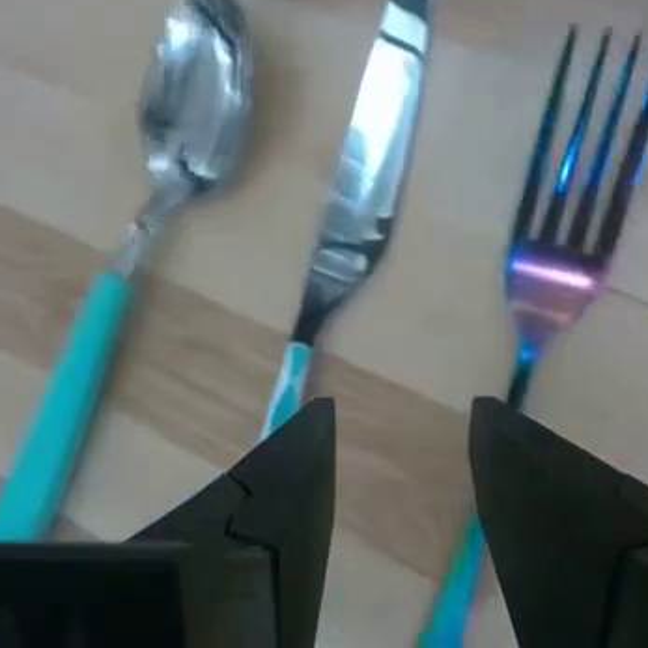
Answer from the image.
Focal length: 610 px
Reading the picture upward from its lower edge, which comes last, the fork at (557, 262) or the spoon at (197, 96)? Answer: the spoon
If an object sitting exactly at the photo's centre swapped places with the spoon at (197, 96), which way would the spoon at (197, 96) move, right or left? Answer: right
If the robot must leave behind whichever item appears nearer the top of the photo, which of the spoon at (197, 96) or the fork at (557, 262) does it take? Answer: the fork
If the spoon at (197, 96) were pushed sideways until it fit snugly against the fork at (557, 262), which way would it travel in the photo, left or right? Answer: right
